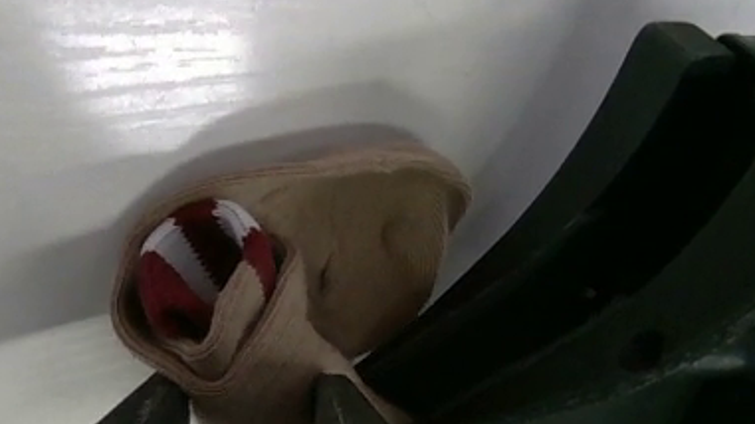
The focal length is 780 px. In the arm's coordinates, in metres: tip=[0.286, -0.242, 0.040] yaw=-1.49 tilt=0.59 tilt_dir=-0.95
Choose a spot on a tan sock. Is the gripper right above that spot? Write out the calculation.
Tan sock: pixel (361, 220)
Spot straight below the gripper: (250, 384)
Gap right in the picture ≈ 0.040 m
Gap up in the picture ≈ 0.015 m
Picture right, in the arm's axes = (cos(yaw), sin(yaw)) = (cos(-1.49), sin(-1.49)) = (0.081, -0.997)
Picture up, in the arm's axes = (-sin(yaw), cos(yaw)) = (0.997, 0.081)
Move = gap right × picture right + gap up × picture up = 0.040 × (0.081, -0.997) + 0.015 × (0.997, 0.081) = (0.018, -0.039) m
New position = tip + move = (0.286, -0.242) + (0.018, -0.039) = (0.304, -0.281) m
Distance to move = √(0.018² + (-0.039)²) = 0.043 m
Lined up (within 0.02 m)? 0.043 ≥ 0.02, so no
